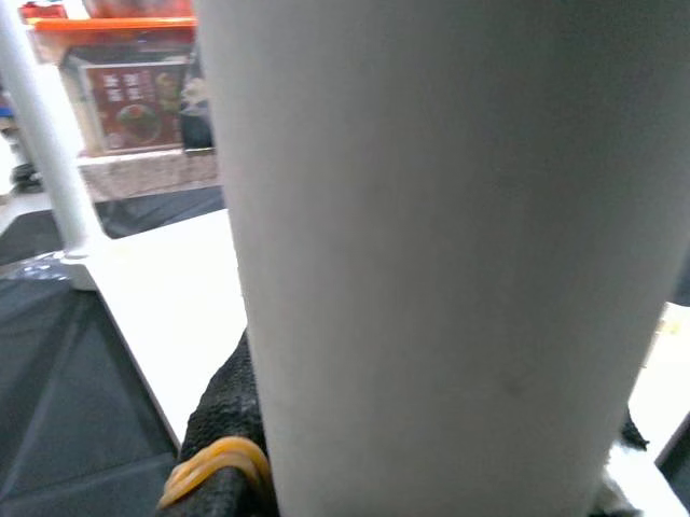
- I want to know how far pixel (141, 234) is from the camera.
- 46.4 centimeters
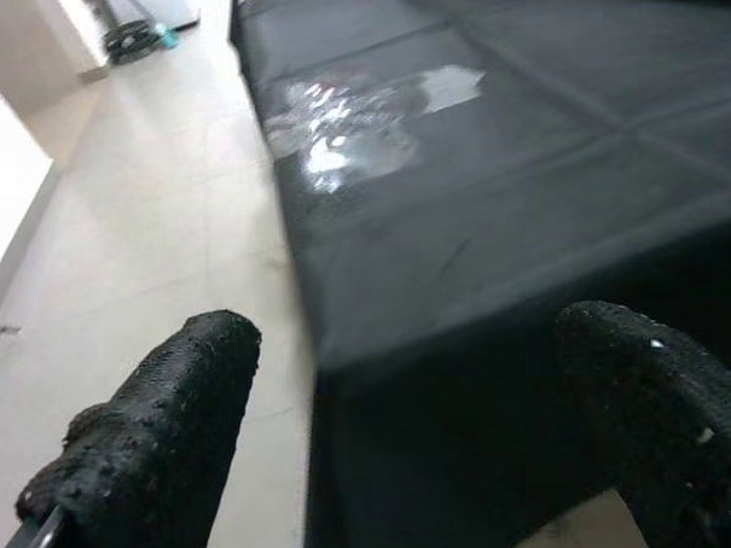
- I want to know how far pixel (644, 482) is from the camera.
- 6.9 centimeters
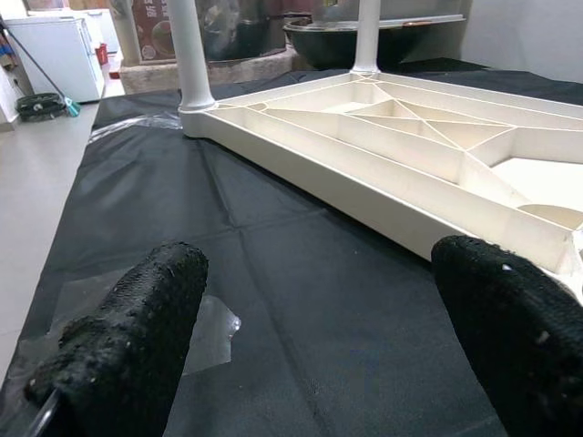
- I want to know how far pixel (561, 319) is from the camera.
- 6.0 centimeters
